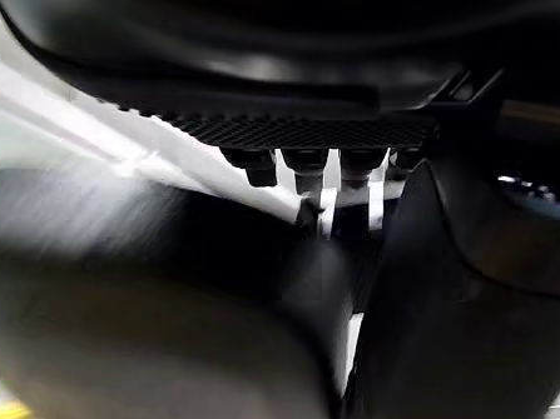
- more distant: the spot at pixel [128, 90] or the spot at pixel [277, 308]: The spot at pixel [277, 308]
- camera range to the spot at pixel [312, 238]: 12.7 cm
- estimated 3D distance, the spot at pixel [67, 243] to the spot at pixel [277, 308]: 5.7 cm
- the spot at pixel [67, 243] observed depth: 10.9 cm
